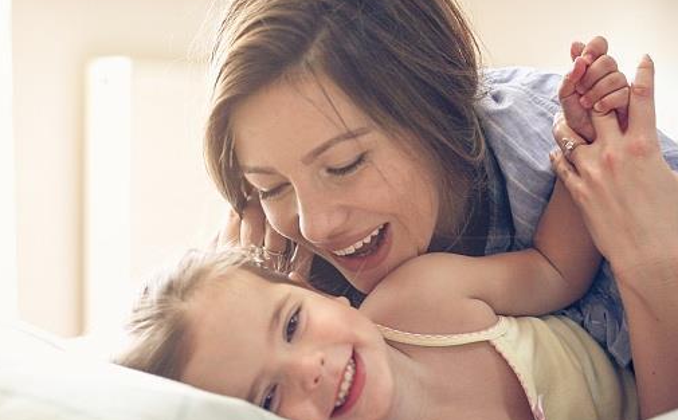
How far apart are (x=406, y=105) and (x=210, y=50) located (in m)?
0.26

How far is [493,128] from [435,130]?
81mm

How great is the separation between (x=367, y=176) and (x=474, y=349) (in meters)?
0.20

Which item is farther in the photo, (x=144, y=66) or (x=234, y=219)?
(x=144, y=66)

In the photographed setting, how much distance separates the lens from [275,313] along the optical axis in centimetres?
94

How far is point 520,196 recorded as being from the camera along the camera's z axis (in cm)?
110

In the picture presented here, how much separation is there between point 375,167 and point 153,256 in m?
1.55

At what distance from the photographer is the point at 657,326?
0.96m

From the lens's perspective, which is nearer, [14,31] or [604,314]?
[604,314]

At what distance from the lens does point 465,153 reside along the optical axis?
1118 mm

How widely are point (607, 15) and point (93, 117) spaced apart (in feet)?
6.18

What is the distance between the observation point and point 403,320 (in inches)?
40.4

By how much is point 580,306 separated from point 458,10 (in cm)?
35

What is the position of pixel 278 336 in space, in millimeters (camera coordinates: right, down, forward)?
(-53, 110, 918)

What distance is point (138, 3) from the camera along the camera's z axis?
2.72m

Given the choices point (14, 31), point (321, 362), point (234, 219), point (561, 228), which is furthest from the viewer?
point (14, 31)

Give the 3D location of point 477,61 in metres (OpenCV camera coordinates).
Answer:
(0.15, -0.17, 1.18)

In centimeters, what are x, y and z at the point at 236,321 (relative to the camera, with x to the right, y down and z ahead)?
(-9, 10, 92)

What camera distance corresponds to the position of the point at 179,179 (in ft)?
8.61

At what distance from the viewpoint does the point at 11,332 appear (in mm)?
880

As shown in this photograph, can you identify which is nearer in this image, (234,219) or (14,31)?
(234,219)

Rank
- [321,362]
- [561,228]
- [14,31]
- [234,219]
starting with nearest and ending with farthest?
[321,362] → [561,228] → [234,219] → [14,31]

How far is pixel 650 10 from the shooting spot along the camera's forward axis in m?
3.56
